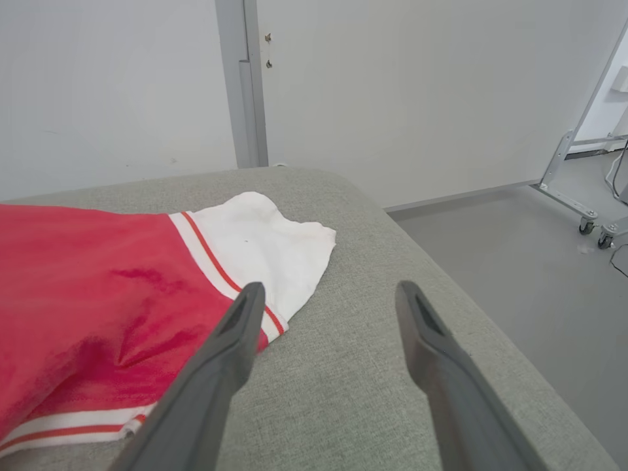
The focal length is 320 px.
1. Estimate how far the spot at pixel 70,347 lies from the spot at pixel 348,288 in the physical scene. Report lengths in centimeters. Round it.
18 centimeters
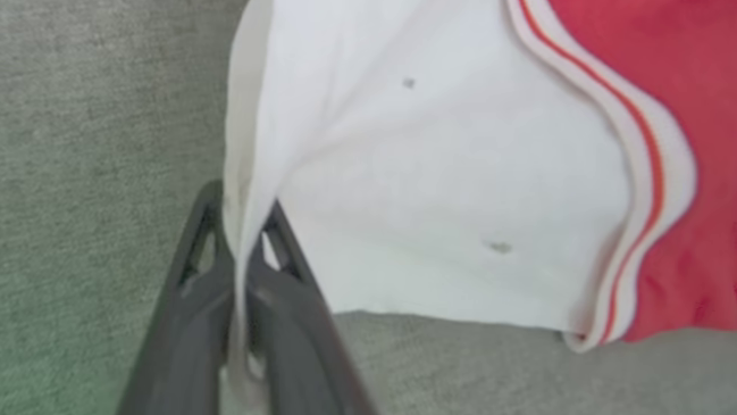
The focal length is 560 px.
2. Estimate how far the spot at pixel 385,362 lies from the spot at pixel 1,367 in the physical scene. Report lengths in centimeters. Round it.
9 centimeters
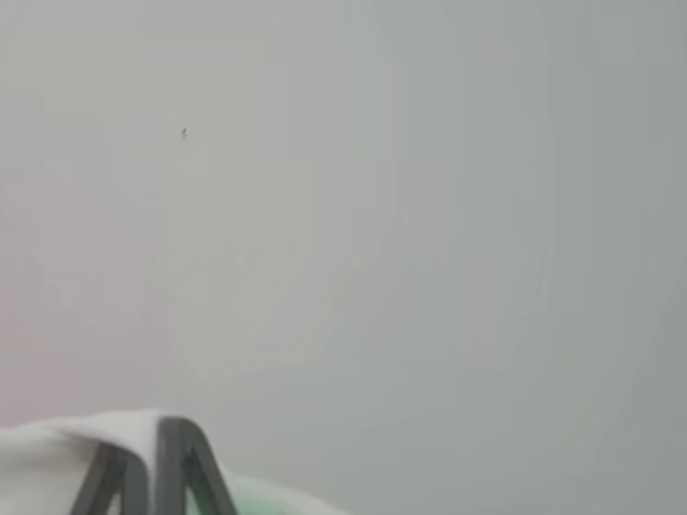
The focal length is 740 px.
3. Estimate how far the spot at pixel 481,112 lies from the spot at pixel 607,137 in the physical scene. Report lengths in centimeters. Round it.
5 centimeters
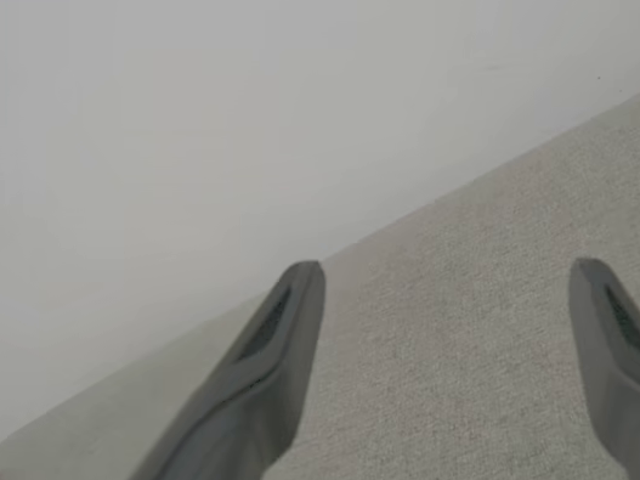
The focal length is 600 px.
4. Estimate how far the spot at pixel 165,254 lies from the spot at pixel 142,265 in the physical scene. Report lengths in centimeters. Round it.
3 centimeters
